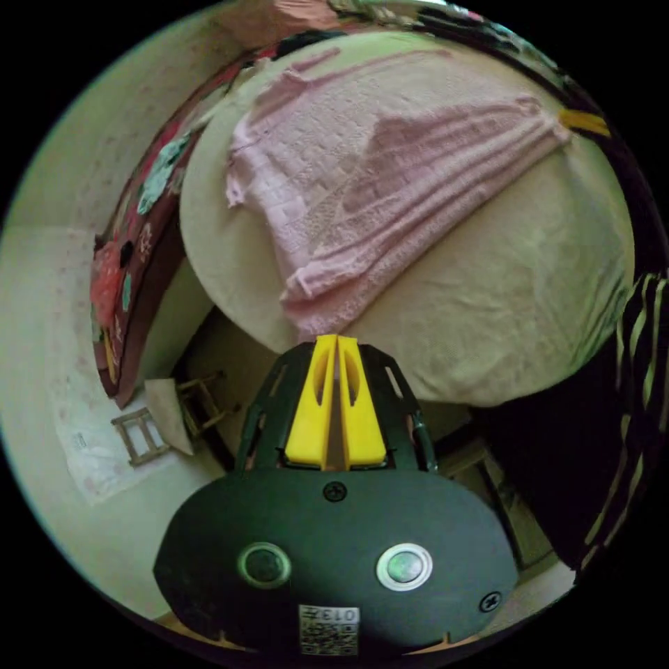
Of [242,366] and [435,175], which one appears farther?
[242,366]

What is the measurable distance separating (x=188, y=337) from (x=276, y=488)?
146.3cm

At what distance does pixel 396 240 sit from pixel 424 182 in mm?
75

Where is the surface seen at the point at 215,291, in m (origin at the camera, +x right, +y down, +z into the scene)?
(-0.186, -0.076, 0.262)

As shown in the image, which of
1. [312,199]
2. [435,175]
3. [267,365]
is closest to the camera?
[435,175]

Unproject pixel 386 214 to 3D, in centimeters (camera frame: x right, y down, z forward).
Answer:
(5.0, -12.6, 17.0)

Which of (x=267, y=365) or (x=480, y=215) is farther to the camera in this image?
(x=267, y=365)

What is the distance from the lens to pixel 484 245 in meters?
0.157

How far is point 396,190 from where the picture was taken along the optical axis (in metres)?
0.163

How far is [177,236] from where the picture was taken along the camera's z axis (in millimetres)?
496

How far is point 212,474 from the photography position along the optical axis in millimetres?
1131

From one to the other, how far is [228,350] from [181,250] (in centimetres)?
82.2

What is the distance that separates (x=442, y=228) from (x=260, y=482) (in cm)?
22.5

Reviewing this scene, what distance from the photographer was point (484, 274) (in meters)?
0.161

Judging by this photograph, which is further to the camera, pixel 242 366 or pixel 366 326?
pixel 242 366

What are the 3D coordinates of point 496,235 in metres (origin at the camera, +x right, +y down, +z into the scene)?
(0.172, -0.114, 0.150)

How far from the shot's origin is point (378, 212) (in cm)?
17.3

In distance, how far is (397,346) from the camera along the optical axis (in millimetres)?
198

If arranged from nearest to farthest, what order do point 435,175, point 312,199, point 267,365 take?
1. point 435,175
2. point 312,199
3. point 267,365

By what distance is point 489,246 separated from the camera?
15.5cm

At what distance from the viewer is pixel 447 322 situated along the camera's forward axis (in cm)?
18.0

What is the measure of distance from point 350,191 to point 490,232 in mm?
161

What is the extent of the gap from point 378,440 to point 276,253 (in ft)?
0.754
